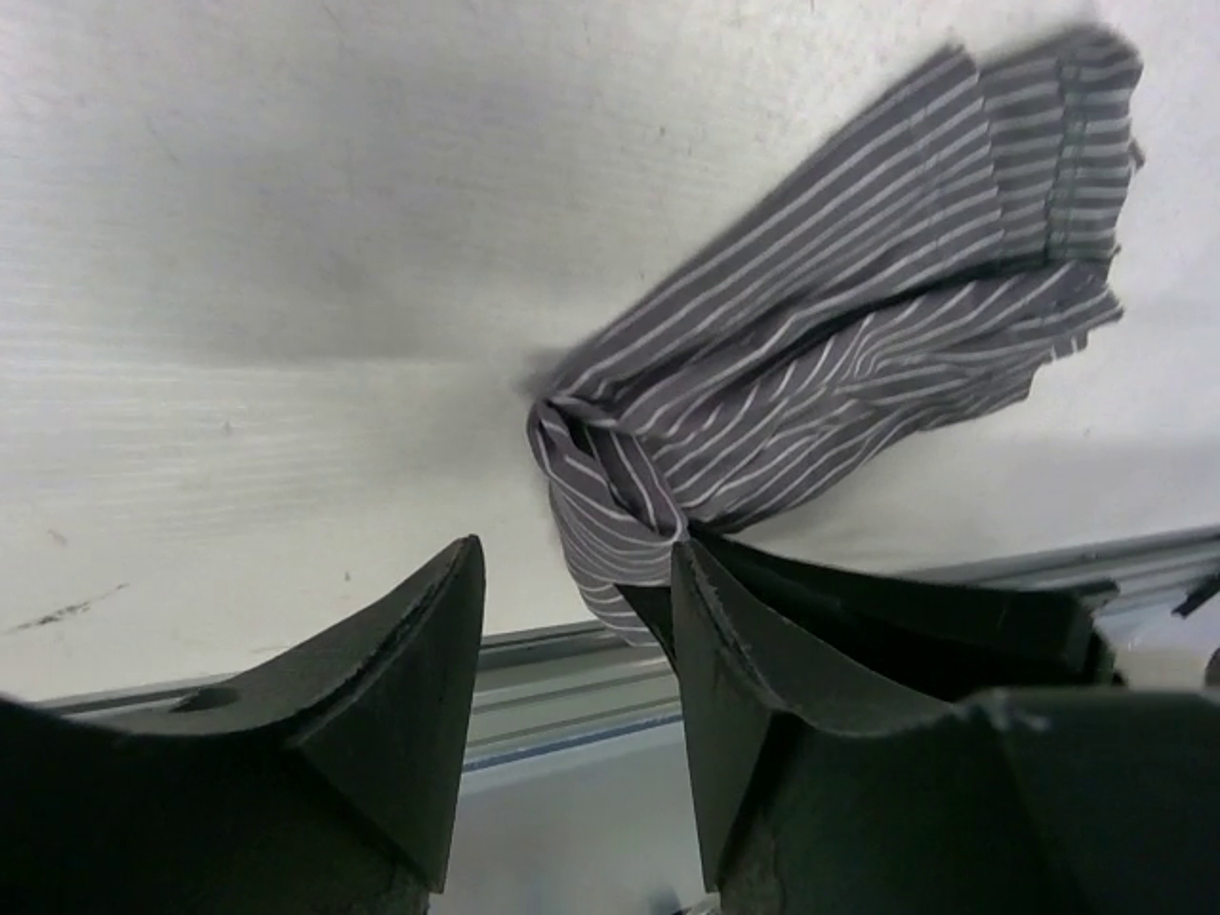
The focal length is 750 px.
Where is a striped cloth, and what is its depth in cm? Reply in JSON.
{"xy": [891, 296], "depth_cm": 21.7}
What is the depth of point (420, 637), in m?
0.10
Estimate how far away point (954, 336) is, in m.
0.23
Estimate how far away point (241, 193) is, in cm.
13.7
